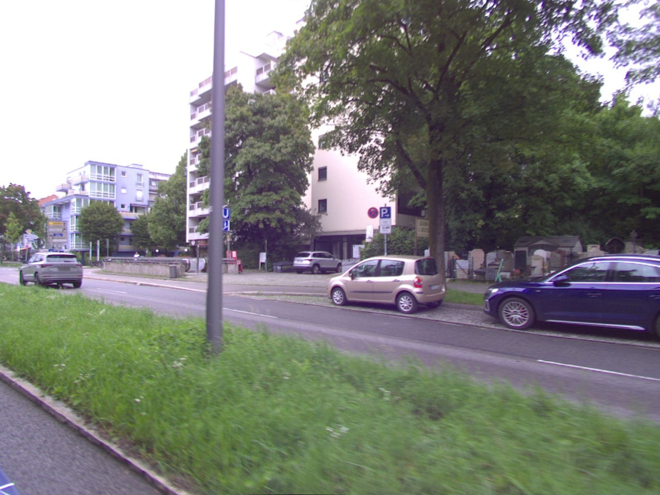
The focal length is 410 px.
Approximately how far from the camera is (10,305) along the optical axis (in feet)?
25.3

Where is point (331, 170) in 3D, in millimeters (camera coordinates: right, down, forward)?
(28, -6463, 35582)

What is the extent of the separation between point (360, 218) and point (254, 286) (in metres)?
16.7

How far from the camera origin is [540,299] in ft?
30.8

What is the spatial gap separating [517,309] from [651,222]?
68.1ft

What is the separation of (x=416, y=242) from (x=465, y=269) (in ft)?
10.2

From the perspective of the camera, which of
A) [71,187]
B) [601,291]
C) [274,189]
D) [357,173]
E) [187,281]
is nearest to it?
[601,291]

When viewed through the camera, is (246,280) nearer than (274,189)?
Yes

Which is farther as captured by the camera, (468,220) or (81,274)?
(468,220)

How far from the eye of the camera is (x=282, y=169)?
33655 mm

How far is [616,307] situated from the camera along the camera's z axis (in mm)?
8562

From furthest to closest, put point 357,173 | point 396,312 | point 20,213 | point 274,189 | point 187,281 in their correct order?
point 20,213, point 357,173, point 274,189, point 187,281, point 396,312

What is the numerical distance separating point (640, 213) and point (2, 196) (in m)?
80.3

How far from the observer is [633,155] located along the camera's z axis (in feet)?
83.4

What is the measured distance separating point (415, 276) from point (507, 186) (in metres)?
15.6

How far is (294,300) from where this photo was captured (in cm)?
1398

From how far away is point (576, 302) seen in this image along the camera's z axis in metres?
8.95

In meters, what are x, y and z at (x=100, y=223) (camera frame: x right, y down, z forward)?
(-35.39, -3.60, 60.90)

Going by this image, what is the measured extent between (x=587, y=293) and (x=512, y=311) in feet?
5.04

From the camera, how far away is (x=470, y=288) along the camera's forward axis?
16419 millimetres

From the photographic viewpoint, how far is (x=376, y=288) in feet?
40.0

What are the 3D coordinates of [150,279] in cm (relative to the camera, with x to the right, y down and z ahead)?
(-1034, 176, 2302)
